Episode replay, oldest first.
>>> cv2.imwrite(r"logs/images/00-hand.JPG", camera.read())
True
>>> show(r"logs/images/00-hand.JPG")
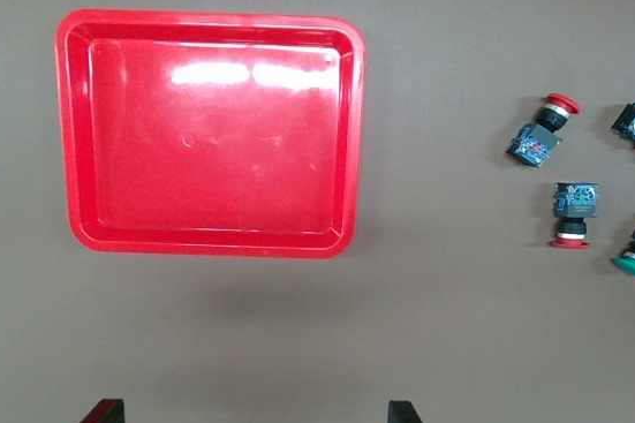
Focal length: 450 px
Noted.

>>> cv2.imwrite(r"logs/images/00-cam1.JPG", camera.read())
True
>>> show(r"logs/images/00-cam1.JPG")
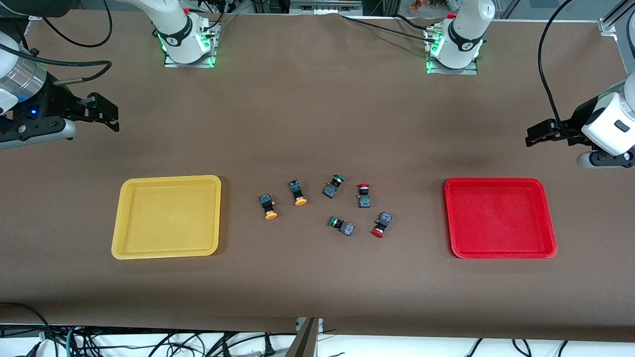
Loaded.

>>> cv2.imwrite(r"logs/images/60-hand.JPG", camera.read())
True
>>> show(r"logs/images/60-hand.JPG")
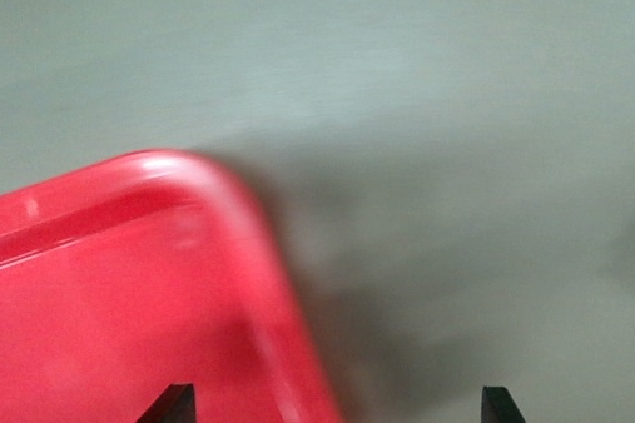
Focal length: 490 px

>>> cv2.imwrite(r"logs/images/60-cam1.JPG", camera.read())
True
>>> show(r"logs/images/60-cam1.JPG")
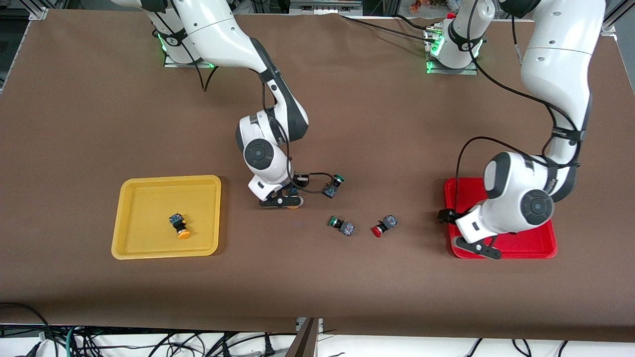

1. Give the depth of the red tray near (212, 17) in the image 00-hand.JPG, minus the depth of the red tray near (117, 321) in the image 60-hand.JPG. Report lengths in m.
0.255
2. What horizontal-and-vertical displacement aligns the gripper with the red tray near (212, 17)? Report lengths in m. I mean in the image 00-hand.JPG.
0.067 left, then 0.268 up
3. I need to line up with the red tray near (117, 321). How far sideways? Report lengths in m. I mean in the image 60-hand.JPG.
0.099 left
